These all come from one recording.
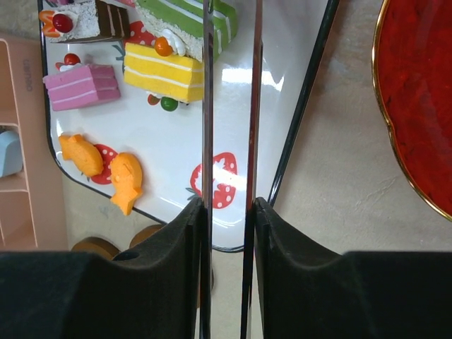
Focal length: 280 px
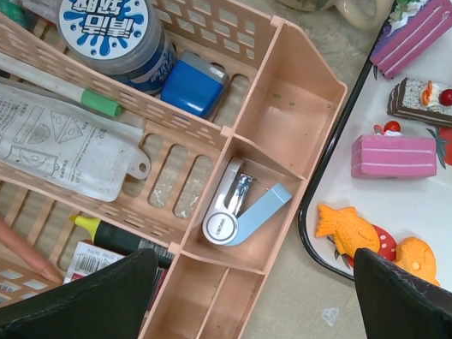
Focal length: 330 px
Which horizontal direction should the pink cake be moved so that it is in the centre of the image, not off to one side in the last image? left
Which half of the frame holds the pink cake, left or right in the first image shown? left
